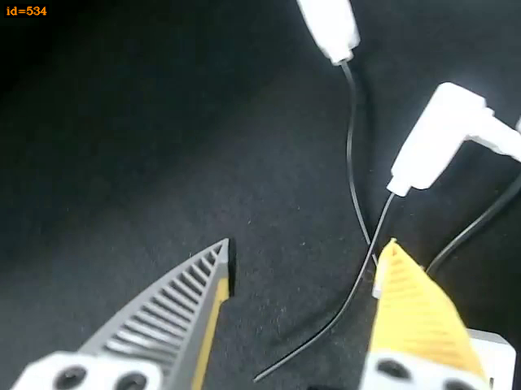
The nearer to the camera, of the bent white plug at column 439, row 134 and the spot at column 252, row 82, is the bent white plug at column 439, row 134.
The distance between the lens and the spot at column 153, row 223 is 0.233 m.
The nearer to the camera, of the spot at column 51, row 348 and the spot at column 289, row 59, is the spot at column 289, row 59.
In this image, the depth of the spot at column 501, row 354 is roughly 0.171 m.
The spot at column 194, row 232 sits 0.226 m from the camera.
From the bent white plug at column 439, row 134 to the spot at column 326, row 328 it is 0.118 m.
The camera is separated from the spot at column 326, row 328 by 0.208 m.
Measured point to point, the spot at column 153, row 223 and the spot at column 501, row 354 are 0.196 m apart.
